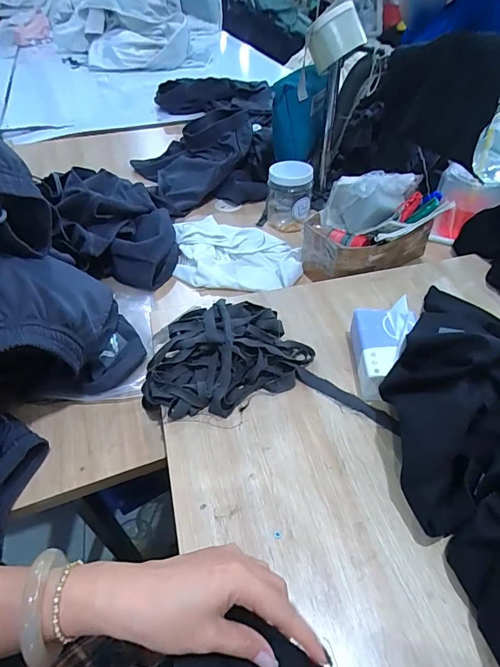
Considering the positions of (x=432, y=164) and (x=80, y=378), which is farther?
(x=432, y=164)

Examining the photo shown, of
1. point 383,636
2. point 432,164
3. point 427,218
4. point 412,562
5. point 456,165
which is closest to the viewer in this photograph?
point 383,636

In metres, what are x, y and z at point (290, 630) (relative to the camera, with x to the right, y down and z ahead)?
(0.028, 0.206, 0.274)

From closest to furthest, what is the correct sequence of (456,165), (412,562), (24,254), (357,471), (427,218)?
1. (412,562)
2. (357,471)
3. (24,254)
4. (427,218)
5. (456,165)

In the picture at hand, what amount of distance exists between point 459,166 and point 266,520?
739 mm

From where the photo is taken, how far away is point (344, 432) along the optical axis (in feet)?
1.573

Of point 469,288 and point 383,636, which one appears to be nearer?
point 383,636

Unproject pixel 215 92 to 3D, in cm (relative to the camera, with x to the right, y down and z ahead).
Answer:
(-11.3, -78.1, 127.9)

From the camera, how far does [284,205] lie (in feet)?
2.964

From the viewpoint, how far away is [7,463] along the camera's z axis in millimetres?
463

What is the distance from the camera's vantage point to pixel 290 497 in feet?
1.406

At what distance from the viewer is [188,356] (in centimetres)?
52.3

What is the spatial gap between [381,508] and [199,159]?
87.6cm

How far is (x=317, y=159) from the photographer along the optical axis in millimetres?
911

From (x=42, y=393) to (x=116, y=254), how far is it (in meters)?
0.280

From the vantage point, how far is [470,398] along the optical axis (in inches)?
16.58

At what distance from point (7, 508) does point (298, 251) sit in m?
0.596

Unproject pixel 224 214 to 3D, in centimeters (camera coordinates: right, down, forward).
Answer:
(-6.0, -27.9, 92.9)

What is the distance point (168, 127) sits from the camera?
1.346m

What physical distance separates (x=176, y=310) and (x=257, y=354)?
0.173 metres

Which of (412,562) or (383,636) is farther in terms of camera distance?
(412,562)

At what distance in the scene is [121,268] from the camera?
0.744 m

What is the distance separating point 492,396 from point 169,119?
137.0 centimetres
